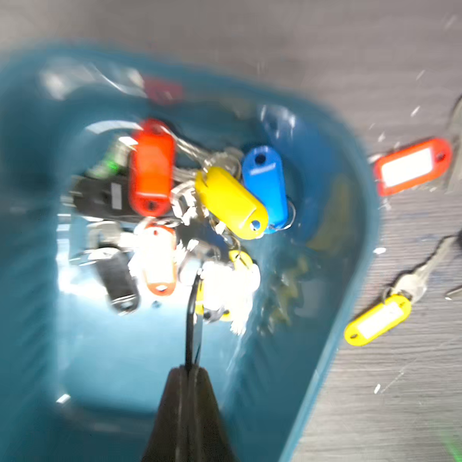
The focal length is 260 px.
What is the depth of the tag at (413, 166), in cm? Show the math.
Physical size ≈ 2.4 cm
Edge pixels: (407, 148), (419, 184)
Size in the image = √((419 − 407)² + (184 − 148)²) = 38 px
Distance from the camera = focal length × physical size / size in the image = 260 × 2.4 / 38 = 16.4 cm
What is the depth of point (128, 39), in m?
0.138
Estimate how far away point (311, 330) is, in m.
0.128
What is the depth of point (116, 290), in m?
0.175
